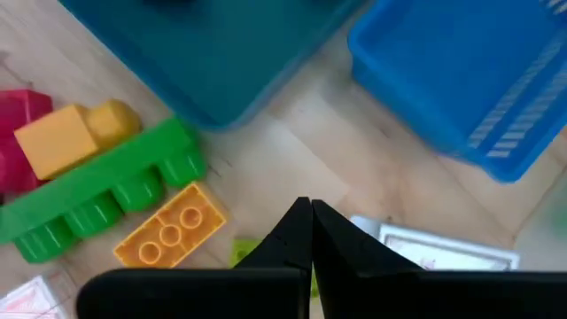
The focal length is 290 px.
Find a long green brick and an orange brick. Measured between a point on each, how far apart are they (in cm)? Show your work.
Long green brick: at (98, 199), depth ≈ 16.9 cm
Orange brick: at (170, 225), depth ≈ 17.1 cm
Gap across the image ≈ 4.5 cm
Depth gap = 17.1 − 16.9 = 0.2 cm
Straight-line distance = √(gap across the image² + depth gap²) = √(4.5² + 0.2²) = 4.5 cm
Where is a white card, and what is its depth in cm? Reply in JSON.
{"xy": [447, 252], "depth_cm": 18.1}
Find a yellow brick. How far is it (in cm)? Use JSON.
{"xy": [75, 133], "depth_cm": 16.3}
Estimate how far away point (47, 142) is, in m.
0.162
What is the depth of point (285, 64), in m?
0.197
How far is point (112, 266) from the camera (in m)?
0.190
